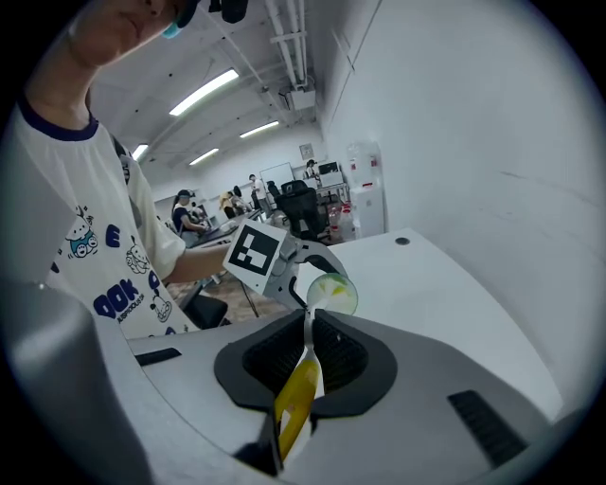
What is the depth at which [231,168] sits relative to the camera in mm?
4591

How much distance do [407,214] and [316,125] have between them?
4.773m

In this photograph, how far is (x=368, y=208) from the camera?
138.6 centimetres

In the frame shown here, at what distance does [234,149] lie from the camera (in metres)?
4.311

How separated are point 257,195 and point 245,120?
234.8 centimetres

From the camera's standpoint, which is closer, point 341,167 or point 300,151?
point 341,167

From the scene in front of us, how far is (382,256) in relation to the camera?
1.794 feet

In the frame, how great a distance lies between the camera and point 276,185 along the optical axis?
15.975 feet

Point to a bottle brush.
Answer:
(295,403)

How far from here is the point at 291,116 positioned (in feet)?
11.539

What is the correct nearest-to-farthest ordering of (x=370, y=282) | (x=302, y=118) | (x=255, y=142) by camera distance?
(x=370, y=282) < (x=302, y=118) < (x=255, y=142)

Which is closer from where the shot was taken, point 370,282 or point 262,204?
point 370,282

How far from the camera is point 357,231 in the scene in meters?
1.678

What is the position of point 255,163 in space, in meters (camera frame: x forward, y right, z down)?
(4.567, -1.904, -2.701)

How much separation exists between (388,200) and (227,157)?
5.550 m

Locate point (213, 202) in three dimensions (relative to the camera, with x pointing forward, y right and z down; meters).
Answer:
(5.099, -3.867, -1.513)

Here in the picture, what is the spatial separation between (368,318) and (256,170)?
5.483 metres

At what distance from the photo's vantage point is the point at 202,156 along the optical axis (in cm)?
376.5
